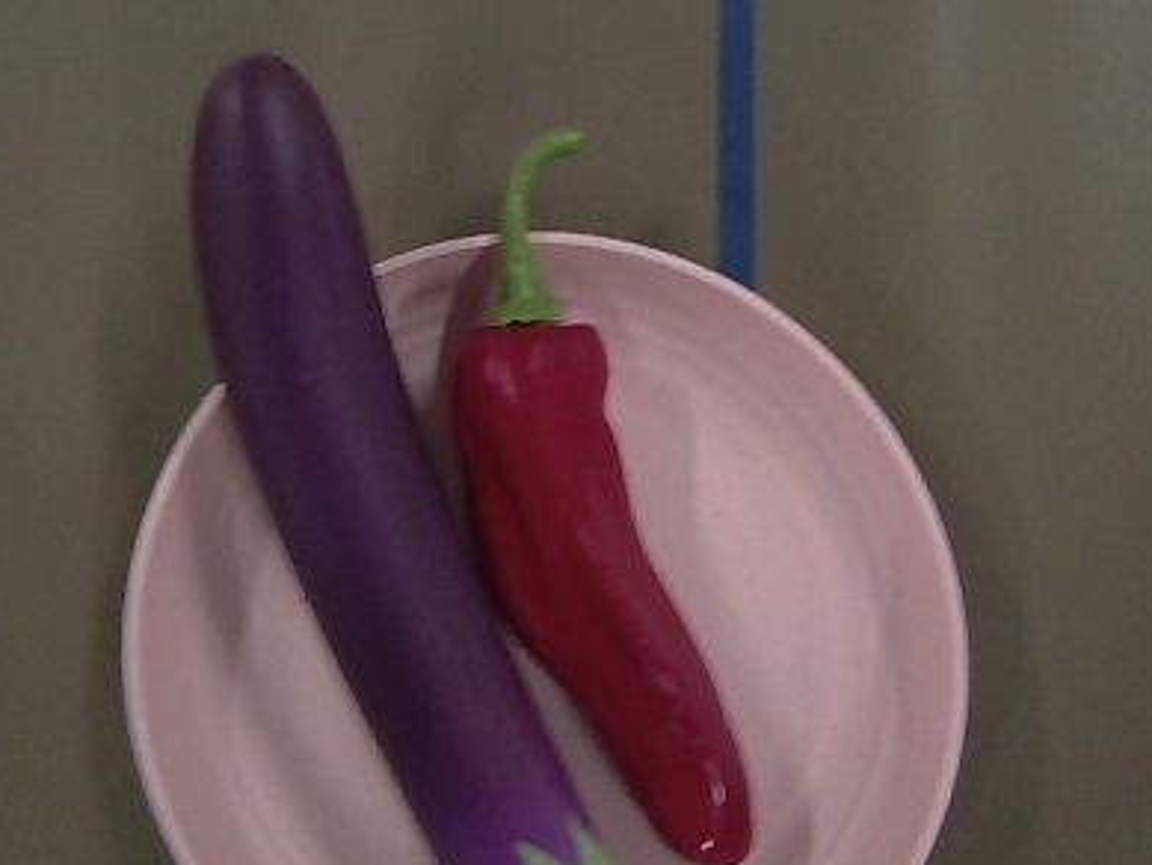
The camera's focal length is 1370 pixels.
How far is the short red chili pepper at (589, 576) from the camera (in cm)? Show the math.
True size ≈ 14.4 cm
Edge pixels: (500, 232), (655, 828)
Size in the image = √((655 - 500)² + (828 - 232)²) = 616 px
Distance from the camera = focal length · true size / size in the image = 1370 · 14.4 / 616 = 32.0 cm
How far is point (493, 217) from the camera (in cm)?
37.7
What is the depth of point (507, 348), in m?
0.322
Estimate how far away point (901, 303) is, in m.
0.368
